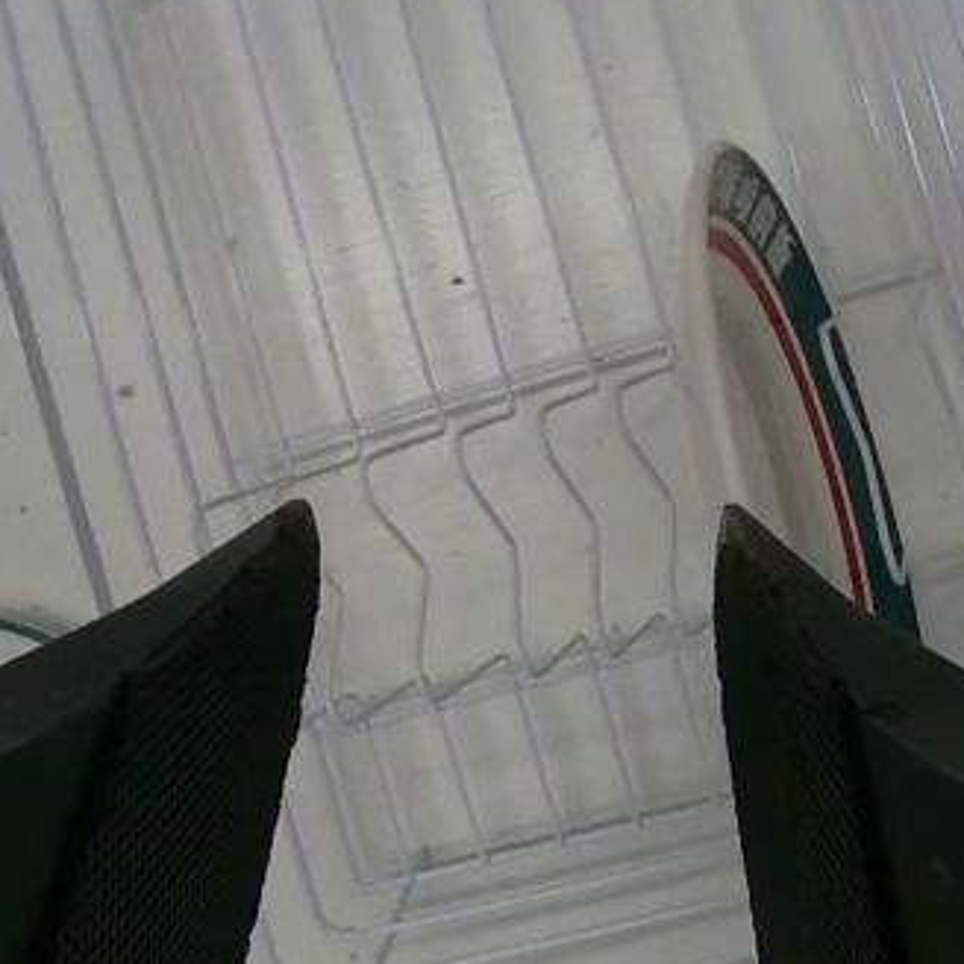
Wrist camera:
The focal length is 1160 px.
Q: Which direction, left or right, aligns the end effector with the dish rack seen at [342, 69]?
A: left
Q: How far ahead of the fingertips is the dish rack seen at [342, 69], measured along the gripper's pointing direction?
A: approx. 30.4 centimetres
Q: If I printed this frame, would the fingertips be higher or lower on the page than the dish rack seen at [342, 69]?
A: lower
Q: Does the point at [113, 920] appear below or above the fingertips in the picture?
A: below
